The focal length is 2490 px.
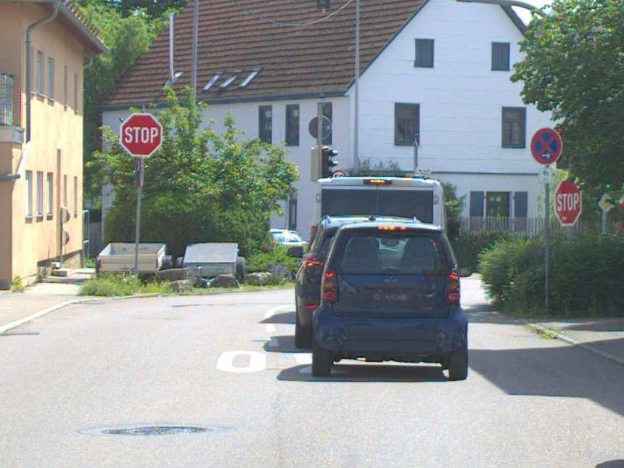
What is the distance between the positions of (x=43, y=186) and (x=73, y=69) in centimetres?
834

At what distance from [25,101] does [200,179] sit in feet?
26.3

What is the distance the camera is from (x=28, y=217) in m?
51.1

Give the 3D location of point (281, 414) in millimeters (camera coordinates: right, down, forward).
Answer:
(-232, 1385, 19179)

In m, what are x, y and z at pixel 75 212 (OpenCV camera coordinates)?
(-5.80, -0.51, 60.89)

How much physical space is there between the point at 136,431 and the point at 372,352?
6861 millimetres

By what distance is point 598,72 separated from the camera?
133ft

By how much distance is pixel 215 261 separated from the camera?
5514 cm

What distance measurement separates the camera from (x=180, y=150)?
51.4 metres

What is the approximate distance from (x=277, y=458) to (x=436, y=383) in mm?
8008

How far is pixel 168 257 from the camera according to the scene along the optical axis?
55.3 metres

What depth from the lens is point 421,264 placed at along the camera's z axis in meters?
24.2

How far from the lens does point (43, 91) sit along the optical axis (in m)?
53.0

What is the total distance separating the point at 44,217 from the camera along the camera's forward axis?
53.1 metres

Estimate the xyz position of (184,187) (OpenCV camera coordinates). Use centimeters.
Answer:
(-300, -109, 5869)

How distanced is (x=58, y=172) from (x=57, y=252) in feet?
5.94

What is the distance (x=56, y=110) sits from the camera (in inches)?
2202
